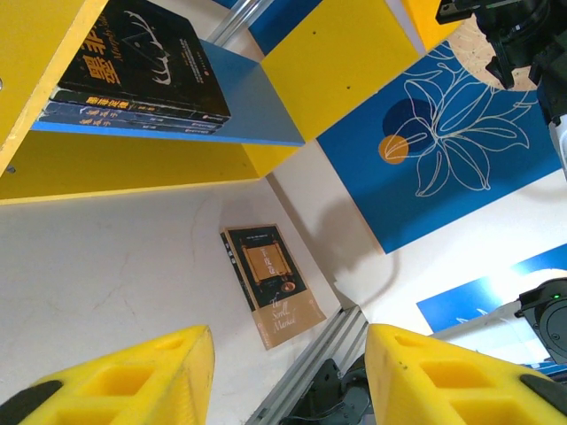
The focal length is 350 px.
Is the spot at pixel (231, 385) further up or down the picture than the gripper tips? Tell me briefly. In the picture, the spot at pixel (231, 385) appears further down.
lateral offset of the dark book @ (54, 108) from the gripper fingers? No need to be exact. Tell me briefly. Close to 18 cm left.
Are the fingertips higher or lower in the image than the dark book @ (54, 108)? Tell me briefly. In the image, the fingertips appear lower than the dark book @ (54, 108).
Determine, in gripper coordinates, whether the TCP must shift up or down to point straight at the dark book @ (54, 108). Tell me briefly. It's up in the gripper's frame.
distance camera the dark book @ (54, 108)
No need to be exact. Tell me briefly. 27 cm or so.
